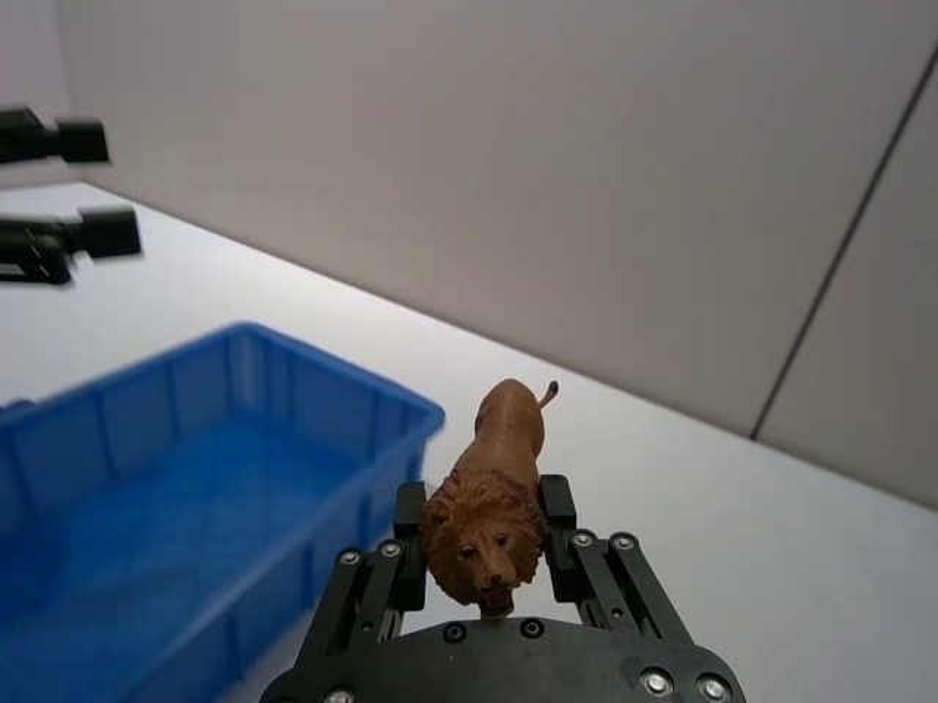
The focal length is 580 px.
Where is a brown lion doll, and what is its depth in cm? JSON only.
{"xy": [487, 513], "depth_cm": 14.6}
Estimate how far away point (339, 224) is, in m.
0.652
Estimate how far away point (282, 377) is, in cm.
41.3
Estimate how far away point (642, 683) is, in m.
0.100
